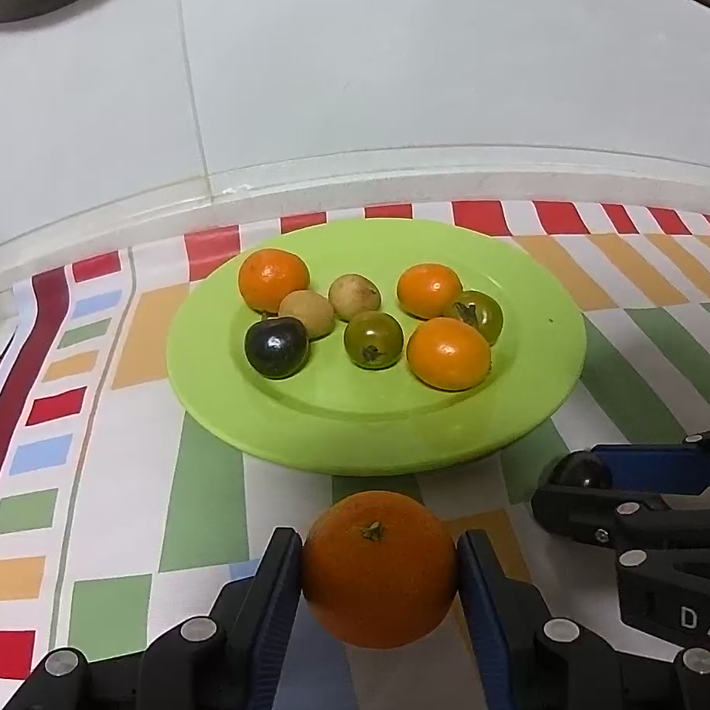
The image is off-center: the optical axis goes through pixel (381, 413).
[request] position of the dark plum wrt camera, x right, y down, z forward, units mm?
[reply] -47, -33, 213
